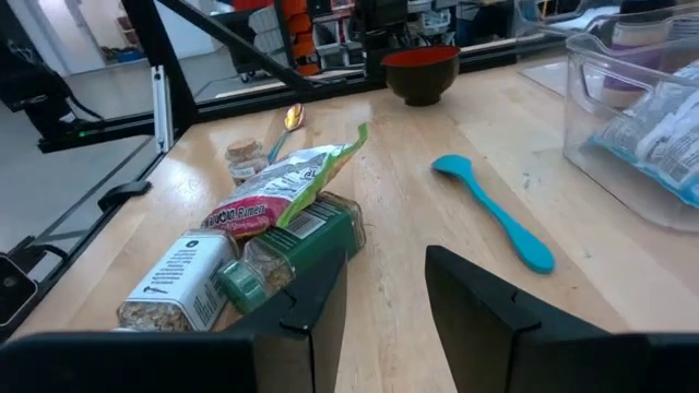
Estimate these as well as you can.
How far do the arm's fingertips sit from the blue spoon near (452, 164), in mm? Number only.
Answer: 260
